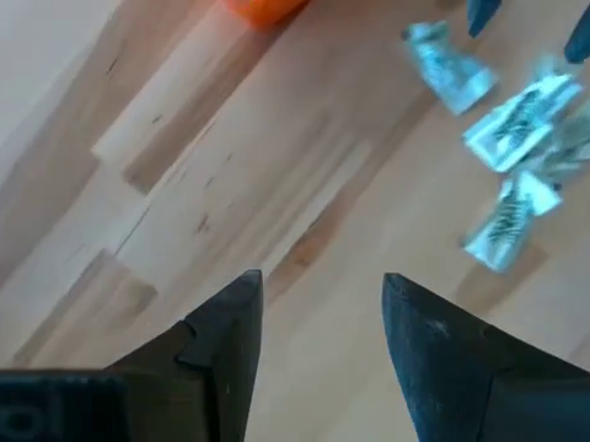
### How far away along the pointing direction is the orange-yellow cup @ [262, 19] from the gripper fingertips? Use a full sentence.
Looking down the gripper's axis, the fingertips are behind the orange-yellow cup @ [262, 19] by 14.9 centimeters.

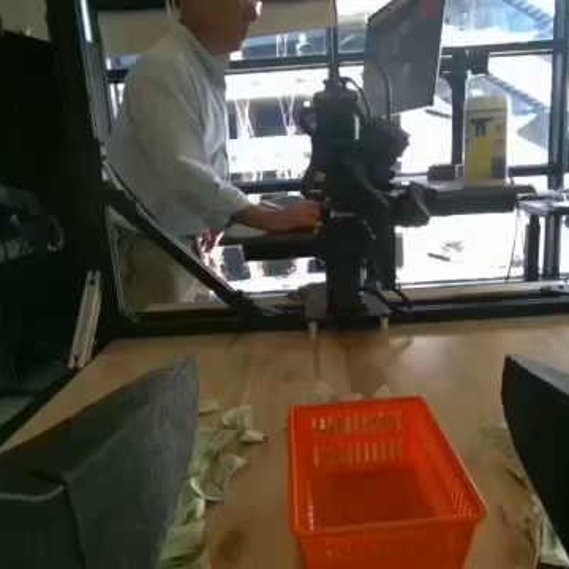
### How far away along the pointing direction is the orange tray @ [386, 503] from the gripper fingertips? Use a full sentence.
Looking down the gripper's axis, the fingertips are behind the orange tray @ [386, 503] by 20.4 centimeters.

